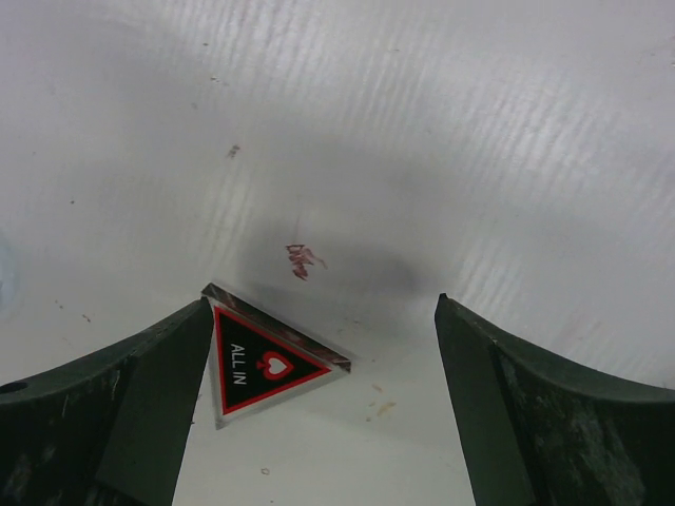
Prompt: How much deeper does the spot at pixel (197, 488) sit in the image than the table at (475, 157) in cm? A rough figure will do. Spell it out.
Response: six centimetres

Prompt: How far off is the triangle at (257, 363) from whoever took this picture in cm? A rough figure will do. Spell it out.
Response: eighteen centimetres

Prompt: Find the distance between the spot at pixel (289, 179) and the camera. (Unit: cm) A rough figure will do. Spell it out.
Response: sixteen centimetres

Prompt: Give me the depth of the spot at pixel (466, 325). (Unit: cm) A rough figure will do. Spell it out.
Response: eleven centimetres

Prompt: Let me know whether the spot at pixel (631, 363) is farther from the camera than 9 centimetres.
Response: yes

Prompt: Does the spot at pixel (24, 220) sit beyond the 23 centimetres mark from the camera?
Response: no

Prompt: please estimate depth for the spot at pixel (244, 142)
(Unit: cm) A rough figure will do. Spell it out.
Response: fifteen centimetres

